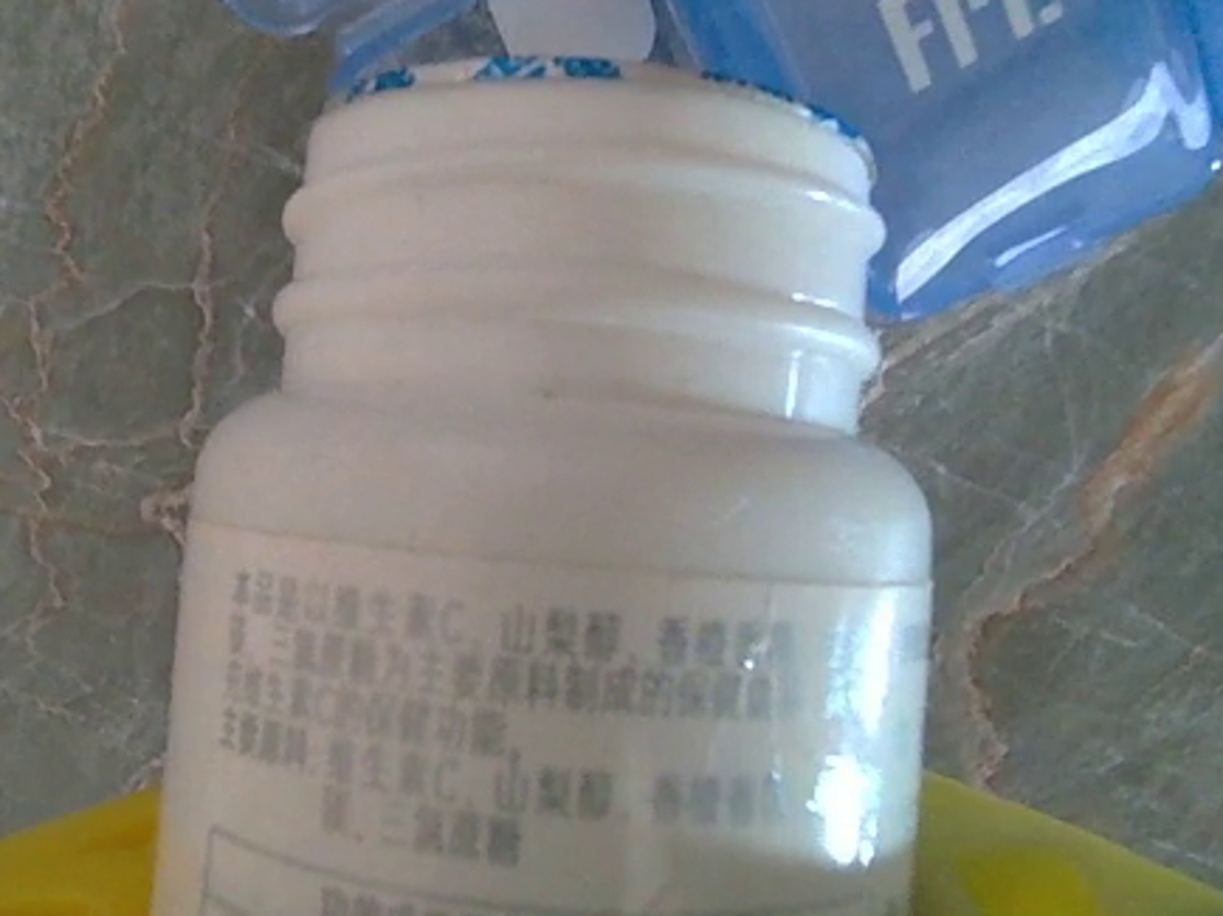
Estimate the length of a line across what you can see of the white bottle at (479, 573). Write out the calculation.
True size ≈ 4.5 cm
Endpoints: (186, 551), (927, 608)
Size in pixels = sqrt((927 - 186)^2 + (608 - 551)^2) = 743 px
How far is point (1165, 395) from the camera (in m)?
0.113
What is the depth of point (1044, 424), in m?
0.115
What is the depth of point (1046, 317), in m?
0.109
